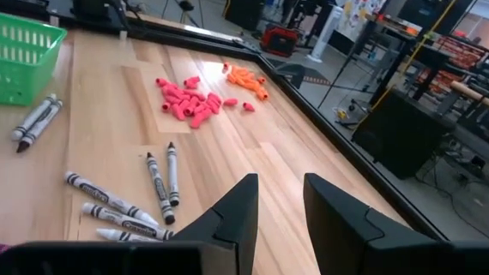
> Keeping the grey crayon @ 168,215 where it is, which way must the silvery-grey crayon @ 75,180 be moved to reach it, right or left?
right
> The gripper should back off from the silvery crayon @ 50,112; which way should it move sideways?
right
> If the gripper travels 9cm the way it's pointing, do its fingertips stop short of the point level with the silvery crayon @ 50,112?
yes
